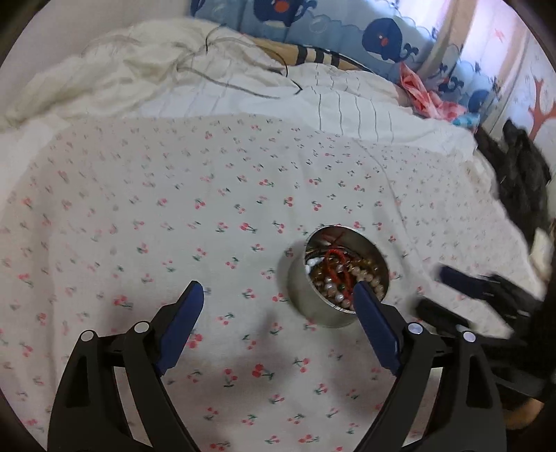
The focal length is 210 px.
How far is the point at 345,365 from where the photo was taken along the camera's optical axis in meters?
0.166

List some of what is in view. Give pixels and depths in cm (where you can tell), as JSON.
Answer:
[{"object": "red cord bracelet", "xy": [335, 266]}, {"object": "cherry-print sheet", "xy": [174, 216], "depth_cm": 21.9}, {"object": "rumpled white duvet", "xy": [181, 80], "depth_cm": 43.4}, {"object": "round metal tin", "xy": [315, 301], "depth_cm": 17.6}]

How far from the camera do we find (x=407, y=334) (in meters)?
0.067

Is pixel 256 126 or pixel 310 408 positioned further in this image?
pixel 256 126

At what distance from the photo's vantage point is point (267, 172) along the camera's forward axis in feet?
0.975

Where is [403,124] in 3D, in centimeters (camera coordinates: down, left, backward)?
(-30.1, -37.3, -50.2)

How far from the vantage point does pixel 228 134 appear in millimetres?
337

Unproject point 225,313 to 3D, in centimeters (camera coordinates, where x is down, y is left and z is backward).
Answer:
(7.7, 4.6, -17.7)

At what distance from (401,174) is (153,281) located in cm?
44.1

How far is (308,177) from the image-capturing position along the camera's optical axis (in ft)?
1.020

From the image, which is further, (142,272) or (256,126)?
(256,126)

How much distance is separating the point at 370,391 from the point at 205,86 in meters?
0.655

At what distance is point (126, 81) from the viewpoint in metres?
0.337

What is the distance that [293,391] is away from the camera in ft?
0.473

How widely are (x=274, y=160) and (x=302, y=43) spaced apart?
72.1 centimetres

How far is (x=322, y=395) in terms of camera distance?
0.144 m

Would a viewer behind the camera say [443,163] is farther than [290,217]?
Yes

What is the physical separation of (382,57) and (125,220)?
1.110 meters
